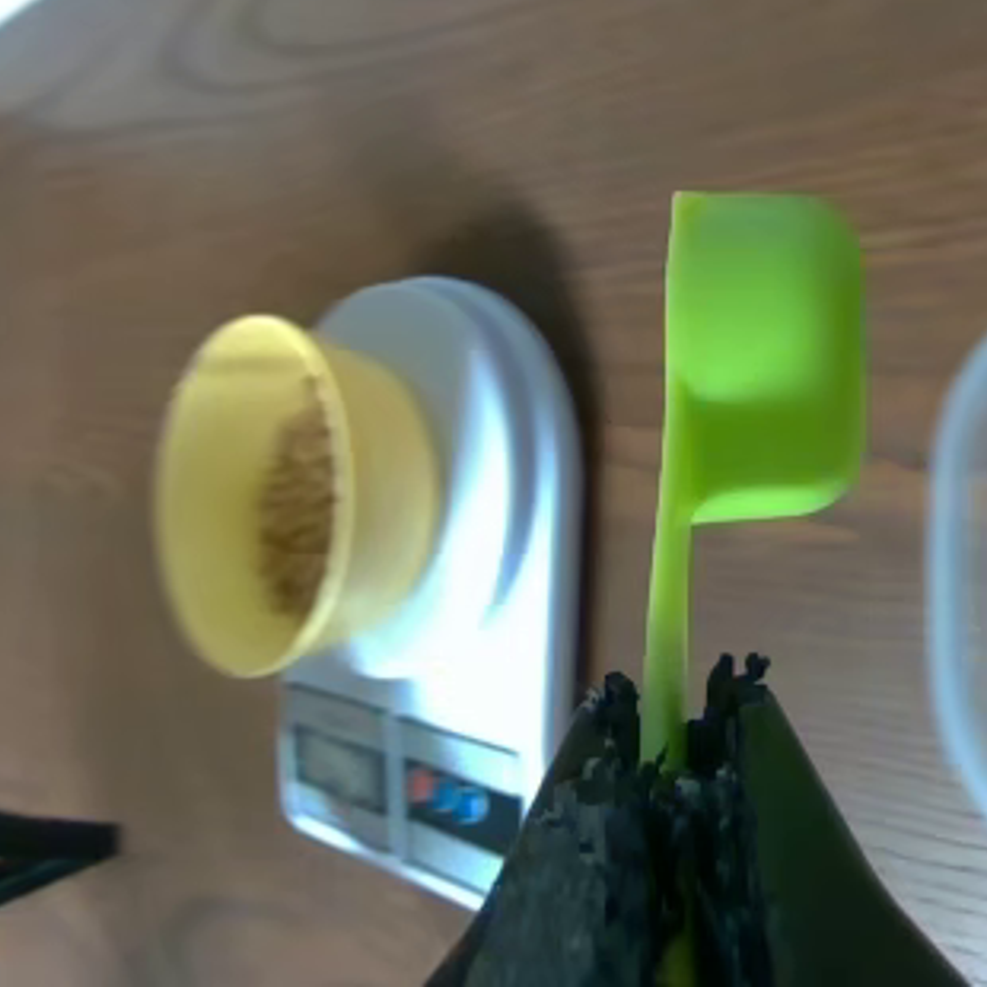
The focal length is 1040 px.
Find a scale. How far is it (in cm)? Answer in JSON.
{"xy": [425, 711], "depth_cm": 36.9}
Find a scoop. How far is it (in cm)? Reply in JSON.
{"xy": [765, 380], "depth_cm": 11.3}
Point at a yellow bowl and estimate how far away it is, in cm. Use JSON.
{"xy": [262, 367], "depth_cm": 37.0}
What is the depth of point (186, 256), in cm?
55.8
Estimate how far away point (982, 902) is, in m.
0.261
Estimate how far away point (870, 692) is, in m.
0.285
